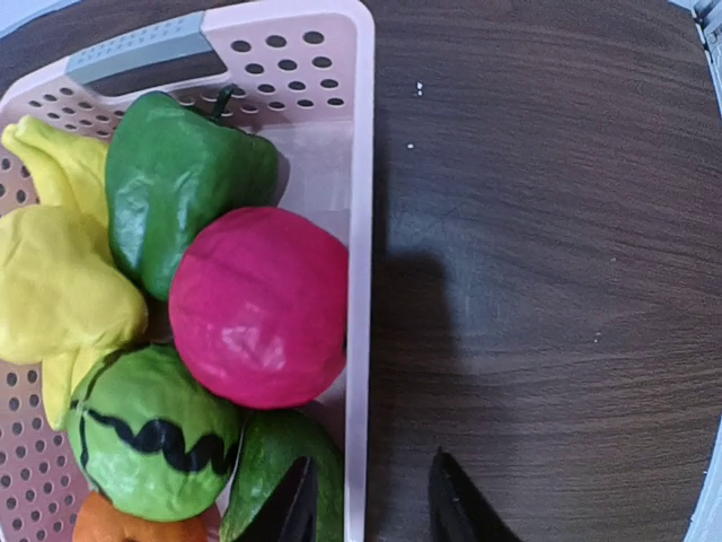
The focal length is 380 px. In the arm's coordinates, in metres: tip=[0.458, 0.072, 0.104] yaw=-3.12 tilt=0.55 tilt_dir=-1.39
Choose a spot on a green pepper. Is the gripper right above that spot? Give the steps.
Green pepper: pixel (182, 169)
Where the gripper would land: (375, 463)
Offset right in the picture: about -0.072 m
Offset up in the picture: about 0.097 m
Picture right, in the arm's axes = (cos(yaw), sin(yaw)) = (cos(-3.12), sin(-3.12)) = (-1.000, -0.022)
Picture up, in the arm's axes = (-sin(yaw), cos(yaw)) = (0.022, -1.000)
Move = offset right * picture right + offset up * picture up = -0.072 * (-1.000, -0.022) + 0.097 * (0.022, -1.000) = (0.074, -0.095) m
New position = tip + move = (0.458, 0.072) + (0.074, -0.095) = (0.532, -0.023) m
Length of the move = sqrt(0.074^2 + (-0.095)^2) = 0.120 m
Lined up (within 0.02 m)? 0.120 >= 0.02, so no
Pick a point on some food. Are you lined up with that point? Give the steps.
Food: pixel (153, 440)
Where the gripper would land: (375, 463)
Offset right in the picture: about -0.081 m
Offset up in the picture: about -0.003 m
Picture right, in the arm's axes = (cos(yaw), sin(yaw)) = (cos(-3.12), sin(-3.12)) = (-1.000, -0.022)
Picture up, in the arm's axes = (-sin(yaw), cos(yaw)) = (0.022, -1.000)
Move = offset right * picture right + offset up * picture up = -0.081 * (-1.000, -0.022) + (-0.003) * (0.022, -1.000) = (0.081, 0.005) m
New position = tip + move = (0.458, 0.072) + (0.081, 0.005) = (0.539, 0.077) m
Length of the move = sqrt(0.081^2 + 0.005^2) = 0.081 m
Lined up (within 0.02 m)? 0.081 >= 0.02, so no
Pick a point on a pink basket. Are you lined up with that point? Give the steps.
Pink basket: pixel (299, 57)
Where the gripper would land: (375, 463)
Offset right in the picture: about -0.029 m
Offset up in the picture: about 0.143 m
Picture right, in the arm's axes = (cos(yaw), sin(yaw)) = (cos(-3.12), sin(-3.12)) = (-1.000, -0.022)
Picture up, in the arm's axes = (-sin(yaw), cos(yaw)) = (0.022, -1.000)
Move = offset right * picture right + offset up * picture up = -0.029 * (-1.000, -0.022) + 0.143 * (0.022, -1.000) = (0.032, -0.142) m
New position = tip + move = (0.458, 0.072) + (0.032, -0.142) = (0.490, -0.070) m
Length of the move = sqrt(0.032^2 + (-0.142)^2) = 0.146 m
Lined up (within 0.02 m)? 0.146 >= 0.02, so no
